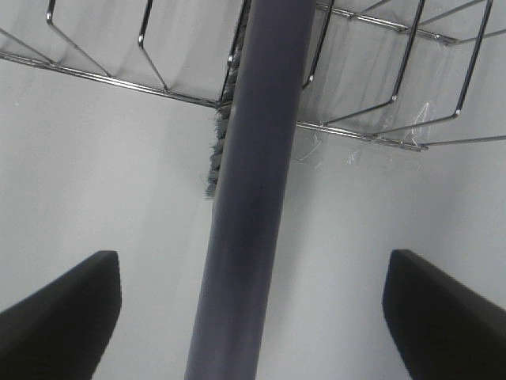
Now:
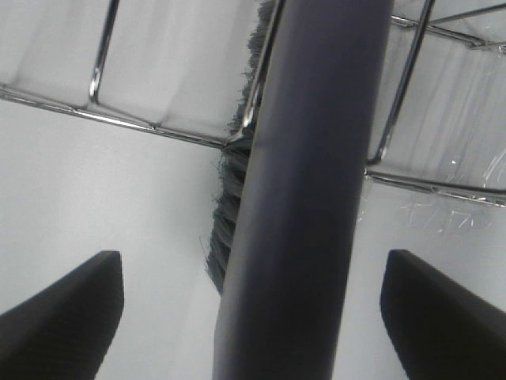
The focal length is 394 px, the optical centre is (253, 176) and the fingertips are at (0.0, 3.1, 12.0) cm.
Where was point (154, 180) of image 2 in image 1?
[165, 132]
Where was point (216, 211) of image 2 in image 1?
[212, 156]
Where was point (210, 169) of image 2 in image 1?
[208, 123]
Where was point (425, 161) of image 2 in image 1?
[369, 118]
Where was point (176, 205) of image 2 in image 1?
[182, 151]
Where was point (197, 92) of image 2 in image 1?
[197, 65]
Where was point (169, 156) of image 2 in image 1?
[177, 114]
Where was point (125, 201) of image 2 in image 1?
[143, 148]
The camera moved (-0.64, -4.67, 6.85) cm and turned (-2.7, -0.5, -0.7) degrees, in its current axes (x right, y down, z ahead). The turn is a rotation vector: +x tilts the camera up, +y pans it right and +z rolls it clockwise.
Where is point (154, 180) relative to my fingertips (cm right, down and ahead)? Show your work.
Match in image 1: (165, 132)
Lens distortion: small
Without the rotation = (165, 132) rotated by (2.7, 0.5, 0.7) degrees = (169, 112)
Shift in y = 112 - 180 = -68 px
Pixels from centre = 112 - 176 = -64 px
Depth = (focal length × move down - pixels from centre × move ahead) / shift = (394 × (-4.67) - (-64) × 6.85) / (-68) = (-1839.98 - (-438.4)) / (-68) = -1401.58 / (-68) = 20.6 cm
Right of the camera = (x - centre x) × depth / focal length = (154 - 253) × 20.6 / 394 = -5.2 cm
Down from the camera = (y - centre y) × depth / focal length = (180 - 176) × 20.6 / 394 = 0.2 cm
From the fingertips = (right, down, depth) - fingertips = (-5.2, 0.2, 20.6) - (0.0, 3.1, 12.0) = (-5.2, -2.9, 8.6) cm
Between the fingers? no
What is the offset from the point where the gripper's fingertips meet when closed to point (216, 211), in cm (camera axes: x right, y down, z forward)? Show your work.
Match in image 1: (212, 156)
Lens distortion: small
Without the rotation = (212, 156) rotated by (2.7, 0.5, 0.7) degrees = (216, 137)
Shift in y = 137 - 211 = -74 px
Pixels from centre = 137 - 176 = -39 px
Depth = (focal length × move down - pixels from centre × move ahead) / shift = (394 × (-4.67) - (-39) × 6.85) / (-74) = (-1839.98 - (-267.15)) / (-74) = -1572.83 / (-74) = 21.3 cm
Right of the camera = (x - centre x) × depth / focal length = (216 - 253) × 21.3 / 394 = -2.0 cm
Down from the camera = (y - centre y) × depth / focal length = (211 - 176) × 21.3 / 394 = 1.9 cm
From the fingertips = (right, down, depth) - fingertips = (-2.0, 1.9, 21.3) - (0.0, 3.1, 12.0) = (-2.0, -1.2, 9.3) cm
Between the fingers? no
